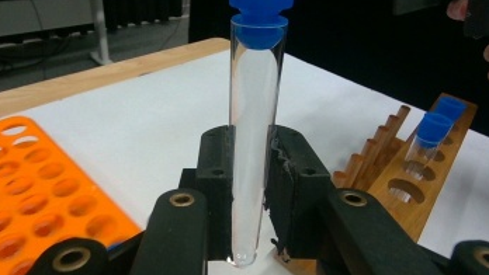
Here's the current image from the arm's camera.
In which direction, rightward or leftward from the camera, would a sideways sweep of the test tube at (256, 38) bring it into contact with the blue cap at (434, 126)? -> Rightward.
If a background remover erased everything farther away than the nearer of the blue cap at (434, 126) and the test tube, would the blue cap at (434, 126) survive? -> No.
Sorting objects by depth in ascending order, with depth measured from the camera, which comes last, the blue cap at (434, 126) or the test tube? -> The blue cap.
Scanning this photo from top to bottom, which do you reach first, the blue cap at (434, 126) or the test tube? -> The test tube.
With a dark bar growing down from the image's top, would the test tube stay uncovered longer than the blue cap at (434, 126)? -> No.
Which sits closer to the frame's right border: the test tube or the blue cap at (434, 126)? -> The blue cap.
